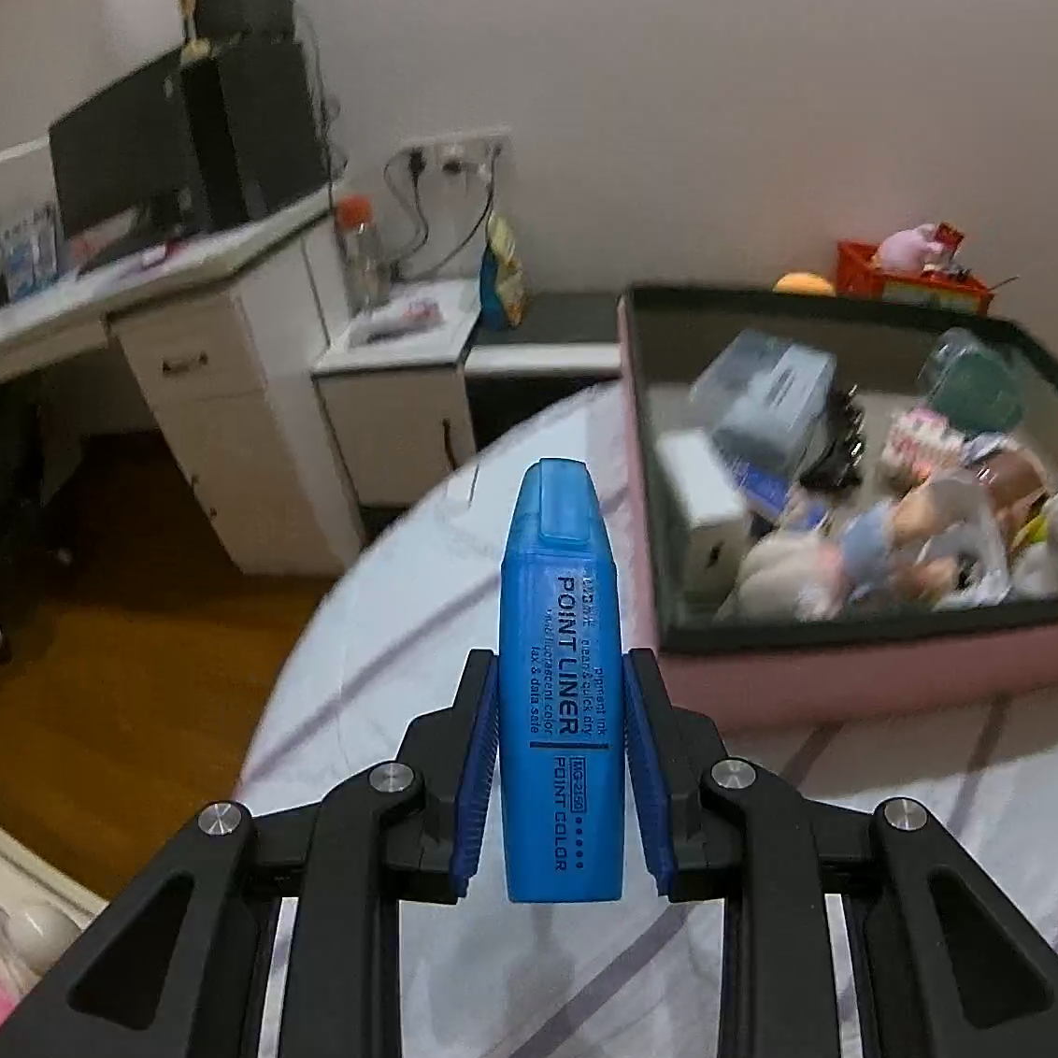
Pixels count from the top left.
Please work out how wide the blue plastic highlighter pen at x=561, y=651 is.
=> about 24mm
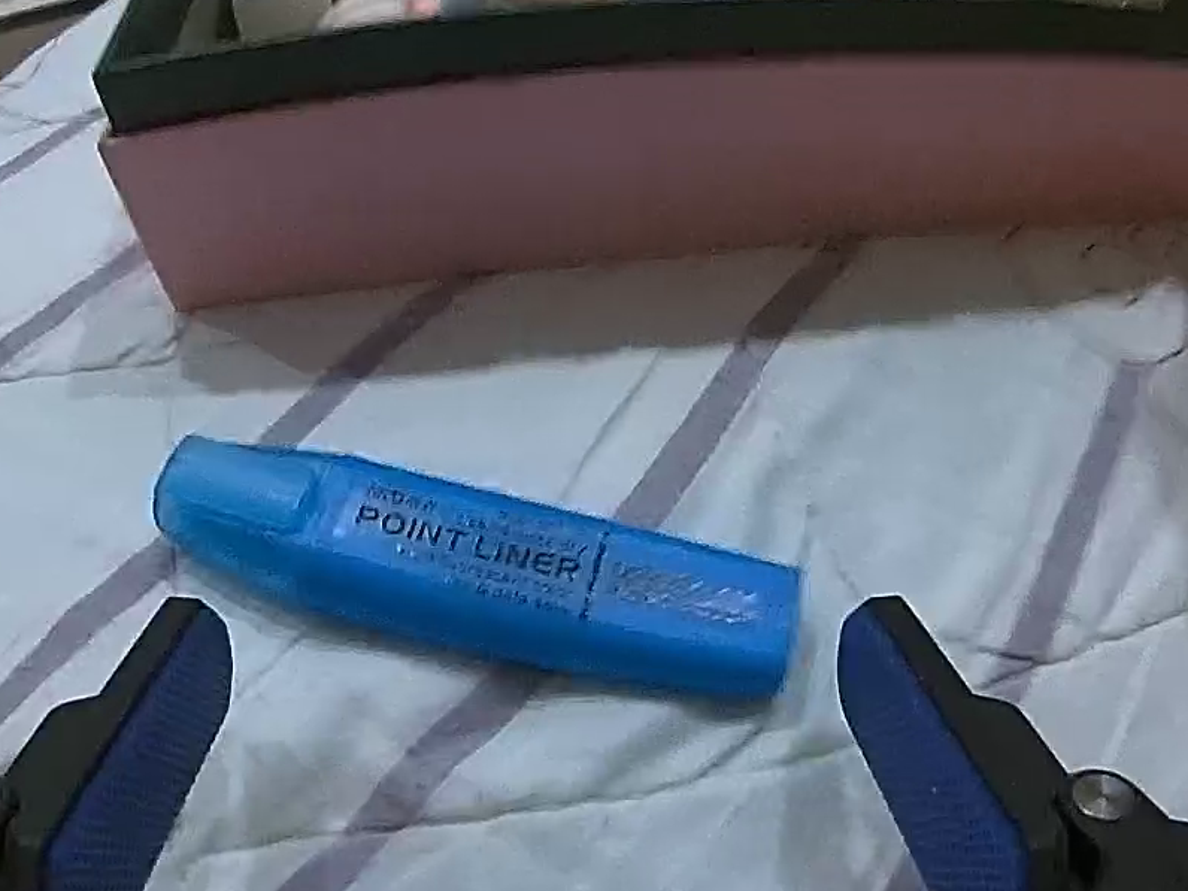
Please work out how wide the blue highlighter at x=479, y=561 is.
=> about 25mm
